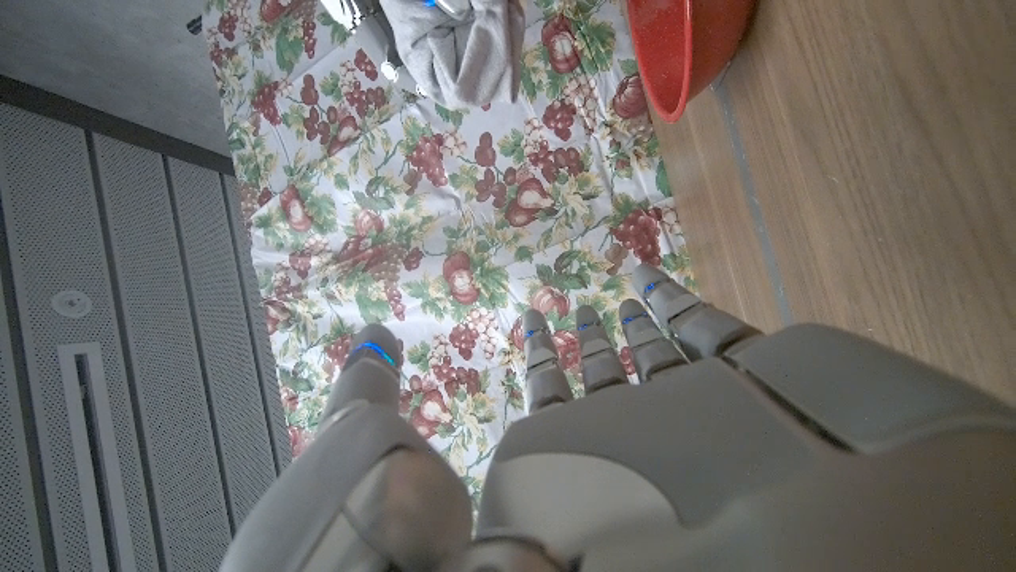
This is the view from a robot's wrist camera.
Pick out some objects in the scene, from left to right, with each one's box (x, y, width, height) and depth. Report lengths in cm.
floral tablecloth: [205, 0, 489, 497]; 72.0 cm
gray cloth: [381, 0, 144, 108]; 24.7 cm
red bowl: [627, 0, 129, 122]; 31.1 cm

